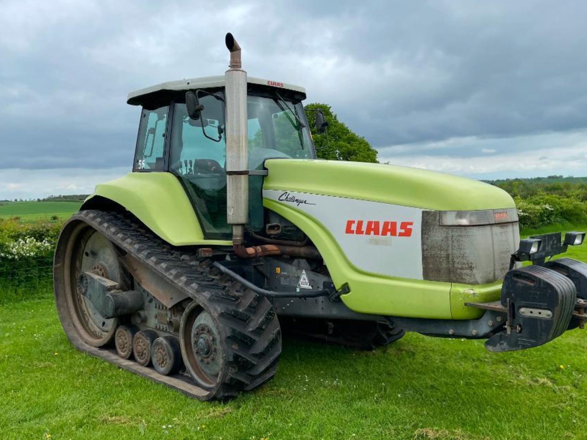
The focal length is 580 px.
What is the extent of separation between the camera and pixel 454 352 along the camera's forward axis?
696cm

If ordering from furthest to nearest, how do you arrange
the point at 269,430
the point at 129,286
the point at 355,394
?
the point at 129,286
the point at 355,394
the point at 269,430

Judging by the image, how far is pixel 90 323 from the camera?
25.1 ft

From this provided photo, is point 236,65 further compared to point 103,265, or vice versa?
point 103,265

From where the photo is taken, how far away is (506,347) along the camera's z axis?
14.1 feet

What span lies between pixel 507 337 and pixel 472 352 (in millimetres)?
2782

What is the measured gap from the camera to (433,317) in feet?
15.1

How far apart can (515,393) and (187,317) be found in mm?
3231

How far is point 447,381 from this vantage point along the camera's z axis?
5.89m

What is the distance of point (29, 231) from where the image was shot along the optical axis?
11.9 meters

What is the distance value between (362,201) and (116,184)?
3258 millimetres

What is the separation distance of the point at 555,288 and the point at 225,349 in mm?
2692

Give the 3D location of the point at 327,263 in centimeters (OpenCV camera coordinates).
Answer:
(30, 38, 514)

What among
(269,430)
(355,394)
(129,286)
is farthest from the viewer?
(129,286)

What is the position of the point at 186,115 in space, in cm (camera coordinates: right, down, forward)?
(-118, -115, 627)

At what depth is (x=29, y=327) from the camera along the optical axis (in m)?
8.66

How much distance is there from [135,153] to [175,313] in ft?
7.18

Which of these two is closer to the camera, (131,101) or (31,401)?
(31,401)

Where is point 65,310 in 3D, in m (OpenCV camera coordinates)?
(-3.10, 1.23, 7.82)

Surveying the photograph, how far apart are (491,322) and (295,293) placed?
1.80 m

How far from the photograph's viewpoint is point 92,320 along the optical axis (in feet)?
25.1

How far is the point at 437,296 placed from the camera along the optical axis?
455 centimetres

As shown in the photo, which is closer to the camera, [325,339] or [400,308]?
[400,308]
